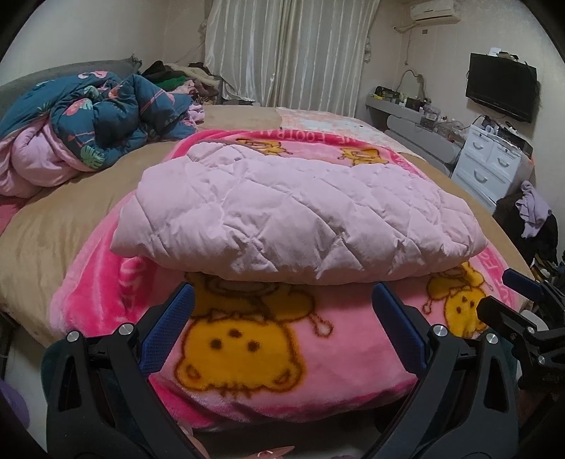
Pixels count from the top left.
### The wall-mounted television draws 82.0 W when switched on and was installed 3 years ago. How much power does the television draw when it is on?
82.0 W

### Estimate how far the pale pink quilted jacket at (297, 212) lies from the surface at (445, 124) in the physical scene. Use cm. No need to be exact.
230 centimetres

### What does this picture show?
A gripper with blue pads reaches towards a pale pink quilted item lying on a pink cartoon blanket in a bedroom, with bunched-up bedding, curtains and a screen on the wall behind.

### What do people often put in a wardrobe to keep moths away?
Cedar blocks or lavender sachets

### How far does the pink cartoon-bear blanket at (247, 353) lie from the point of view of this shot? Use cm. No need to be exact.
21 centimetres

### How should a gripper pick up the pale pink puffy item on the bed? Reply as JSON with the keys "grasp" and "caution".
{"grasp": "pinch a fold of the padded fabric near an edge and lift slowly", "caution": "avoid catching the blanket underneath"}

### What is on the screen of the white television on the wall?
The television is black, and its screen looks dark.

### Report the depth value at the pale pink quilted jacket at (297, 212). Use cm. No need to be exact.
24 centimetres

